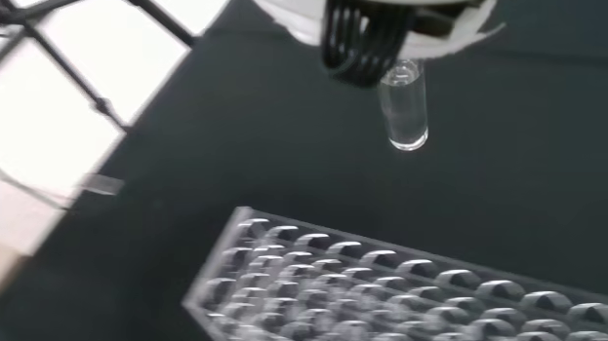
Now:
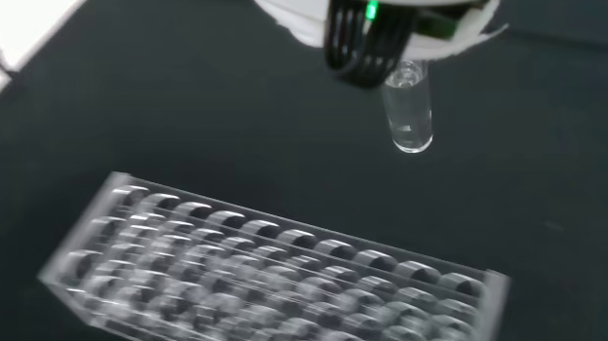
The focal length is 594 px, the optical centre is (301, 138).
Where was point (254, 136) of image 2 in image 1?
[364, 169]
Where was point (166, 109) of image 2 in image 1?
[280, 147]
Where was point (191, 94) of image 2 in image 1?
[302, 132]
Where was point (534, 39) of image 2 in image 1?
out of view
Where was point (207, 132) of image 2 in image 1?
[320, 167]
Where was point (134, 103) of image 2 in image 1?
[250, 143]
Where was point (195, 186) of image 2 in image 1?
[313, 218]
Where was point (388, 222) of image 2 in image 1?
[506, 249]
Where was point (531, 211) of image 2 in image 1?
out of view
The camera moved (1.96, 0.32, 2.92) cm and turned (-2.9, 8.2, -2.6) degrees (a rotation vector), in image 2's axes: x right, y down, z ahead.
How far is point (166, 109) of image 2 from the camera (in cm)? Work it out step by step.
Same point in image 1: (280, 147)
Lens distortion: small
Corrected for the turn = (280, 147) rotated by (2.9, -8.2, 2.6) degrees = (194, 114)
Disparity in x = 194 - 166 = 28 px
Pixels from centre = 194 - 301 = -107 px
Depth = (focal length * move right - pixels from centre * move ahead) / disparity = (594 * 1.96 - (-107) * 2.92) / 28 = (1164.24 - (-312.44)) / 28 = 1476.68 / 28 = 52.7 cm
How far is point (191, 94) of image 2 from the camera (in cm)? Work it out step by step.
Same point in image 1: (302, 132)
Lens distortion: small
Corrected for the turn = (302, 132) rotated by (2.9, -8.2, 2.6) degrees = (217, 100)
Disparity in x = 217 - 191 = 26 px
Pixels from centre = 217 - 301 = -84 px
Depth = (focal length * move right - pixels from centre * move ahead) / disparity = (594 * 1.96 - (-84) * 2.92) / 26 = (1164.24 - (-245.28)) / 26 = 1409.52 / 26 = 54.2 cm
